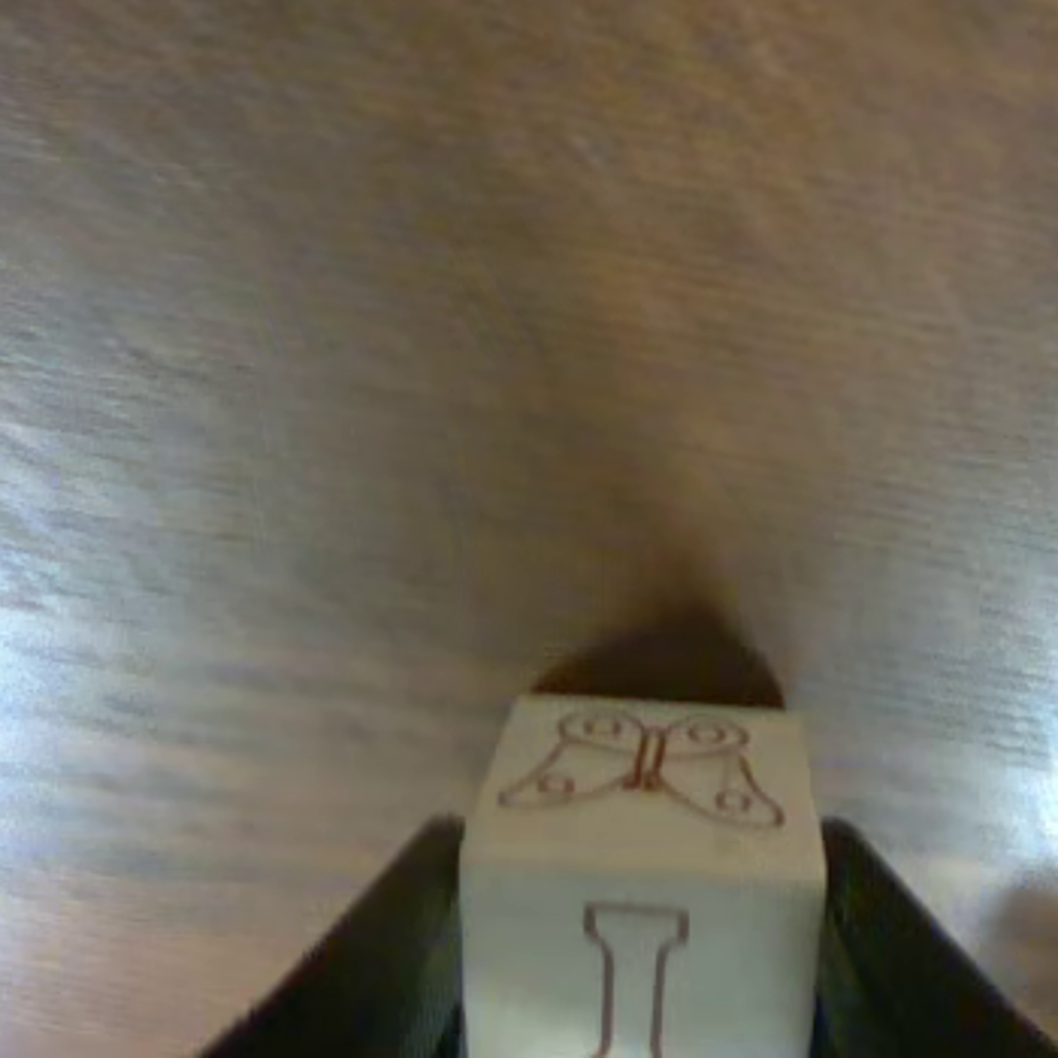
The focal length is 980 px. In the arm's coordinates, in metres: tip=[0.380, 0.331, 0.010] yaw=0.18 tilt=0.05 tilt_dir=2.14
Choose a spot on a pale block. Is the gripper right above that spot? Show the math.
Pale block: at (645, 829)
Going straight down, the gripper lands at: (629, 870)
Gap right in the picture ≈ 0.001 m
Gap up in the picture ≈ 0.011 m
Picture right, in the arm's axes = (cos(yaw), sin(yaw)) = (cos(0.18), sin(0.18)) = (0.984, 0.179)
Picture up, in the arm's axes = (-sin(yaw), cos(yaw)) = (-0.179, 0.984)
Move = gap right · picture right + gap up · picture up = 0.001 · (0.984, 0.179) + 0.011 · (-0.179, 0.984) = (-0.001, 0.011) m
New position = tip + move = (0.380, 0.331) + (-0.001, 0.011) = (0.379, 0.342) m
Distance to move = √((-0.001)² + 0.011²) = 0.011 m
Lined up (within 0.02 m)? 0.011 < 0.02, so yes
